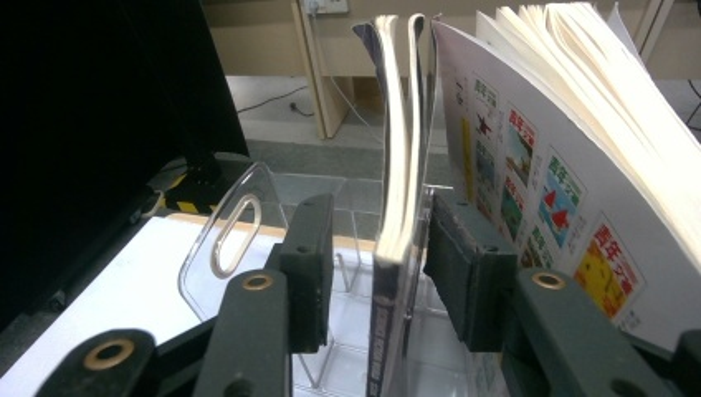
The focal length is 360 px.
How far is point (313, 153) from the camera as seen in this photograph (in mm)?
1704

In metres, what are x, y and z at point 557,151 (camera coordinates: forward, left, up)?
(0.121, -0.070, 0.016)

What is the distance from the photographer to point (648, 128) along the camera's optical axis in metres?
0.102

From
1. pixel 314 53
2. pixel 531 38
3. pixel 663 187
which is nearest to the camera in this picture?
pixel 663 187

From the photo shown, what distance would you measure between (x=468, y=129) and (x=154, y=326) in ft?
1.229

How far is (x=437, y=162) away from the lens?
1544mm

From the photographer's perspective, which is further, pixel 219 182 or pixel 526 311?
pixel 219 182

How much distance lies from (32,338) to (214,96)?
3.262 ft

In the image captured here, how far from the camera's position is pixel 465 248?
79 mm

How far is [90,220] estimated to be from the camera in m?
1.269

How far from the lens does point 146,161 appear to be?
1.471 meters

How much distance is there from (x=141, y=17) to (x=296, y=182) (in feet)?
3.880

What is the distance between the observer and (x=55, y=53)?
3.501 feet

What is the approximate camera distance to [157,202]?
5.089ft

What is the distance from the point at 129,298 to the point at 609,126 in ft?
1.557

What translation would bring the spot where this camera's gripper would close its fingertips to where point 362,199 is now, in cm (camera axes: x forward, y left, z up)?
(22.1, -0.3, 0.6)

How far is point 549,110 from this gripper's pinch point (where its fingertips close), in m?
0.070

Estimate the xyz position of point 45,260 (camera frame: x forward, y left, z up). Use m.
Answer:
(1.139, 0.973, -0.196)

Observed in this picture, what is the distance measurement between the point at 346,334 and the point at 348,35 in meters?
1.321

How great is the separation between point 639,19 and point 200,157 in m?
1.646

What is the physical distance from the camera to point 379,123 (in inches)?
71.92

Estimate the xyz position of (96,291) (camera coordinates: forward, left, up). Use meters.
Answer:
(0.428, 0.304, -0.111)

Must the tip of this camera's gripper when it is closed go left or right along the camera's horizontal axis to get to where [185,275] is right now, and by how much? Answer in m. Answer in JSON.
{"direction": "left", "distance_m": 0.125}

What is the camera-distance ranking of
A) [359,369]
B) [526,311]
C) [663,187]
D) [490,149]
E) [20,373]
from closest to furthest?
[526,311] → [663,187] → [490,149] → [359,369] → [20,373]

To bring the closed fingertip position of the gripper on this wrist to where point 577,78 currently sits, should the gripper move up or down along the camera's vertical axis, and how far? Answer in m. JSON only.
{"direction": "up", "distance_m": 0.049}

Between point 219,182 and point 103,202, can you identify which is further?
point 219,182

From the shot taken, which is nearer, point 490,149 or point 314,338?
point 314,338
